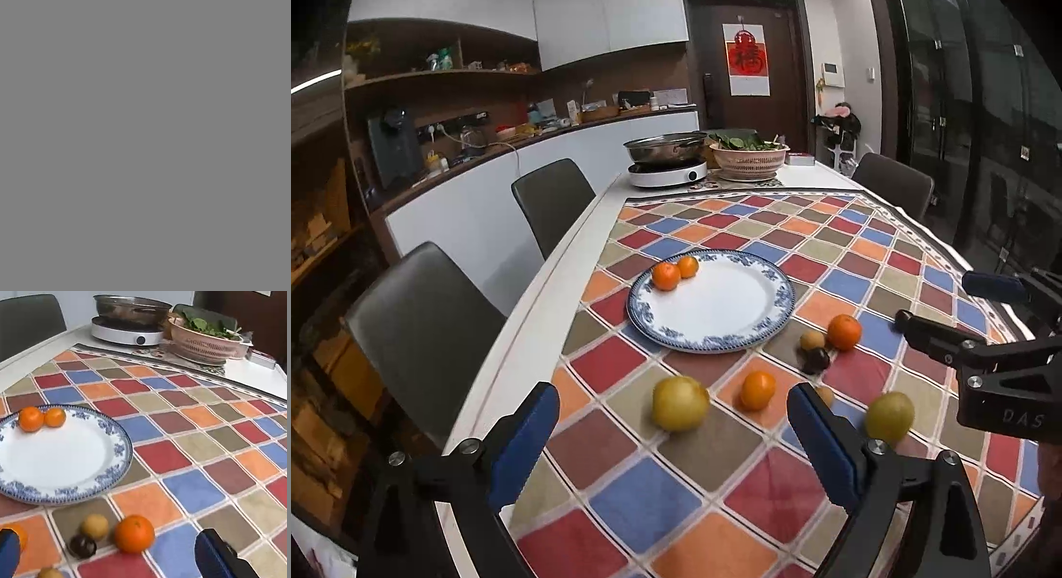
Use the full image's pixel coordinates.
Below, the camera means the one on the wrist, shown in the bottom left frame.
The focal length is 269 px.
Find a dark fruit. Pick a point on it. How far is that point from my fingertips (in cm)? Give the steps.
Where the fingertips would meet: at (110, 531), depth ≈ 12.9 cm
Dark fruit: at (82, 546), depth ≈ 24.4 cm
Ahead = object depth - fingertip depth = 24.4 - 12.9 = 11.5 cm
Right of the fingertips ≈ -2.5 cm
Down from the fingertips ≈ 4.7 cm
Total distance = √(ahead² + right² + down²) = √(11.5² + (-2.5)² + 4.7²) = 12.7 cm
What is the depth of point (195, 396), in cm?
56.7
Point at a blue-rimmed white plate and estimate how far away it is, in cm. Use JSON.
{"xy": [59, 467], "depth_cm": 35.2}
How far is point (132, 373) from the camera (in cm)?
63.1
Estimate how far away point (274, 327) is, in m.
1.81
